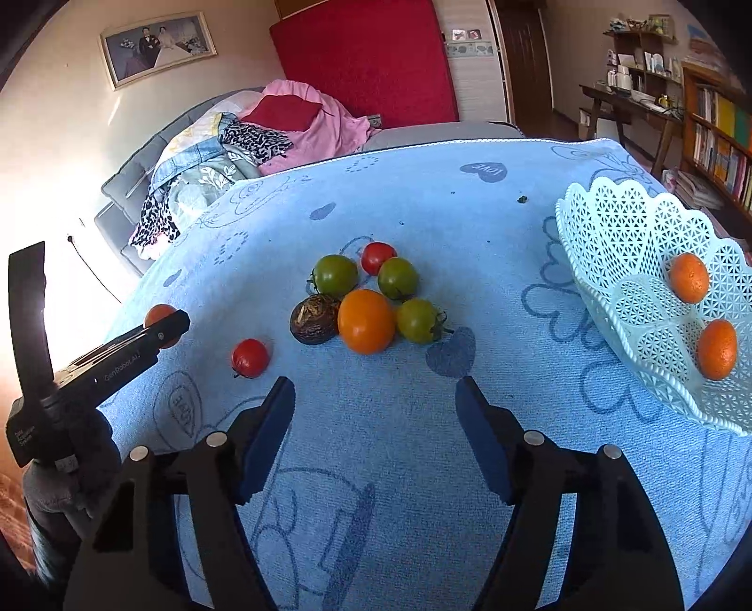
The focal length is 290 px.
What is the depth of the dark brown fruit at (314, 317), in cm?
20.3
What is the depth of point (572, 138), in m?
2.278
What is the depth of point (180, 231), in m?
0.892
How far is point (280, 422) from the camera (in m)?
0.094
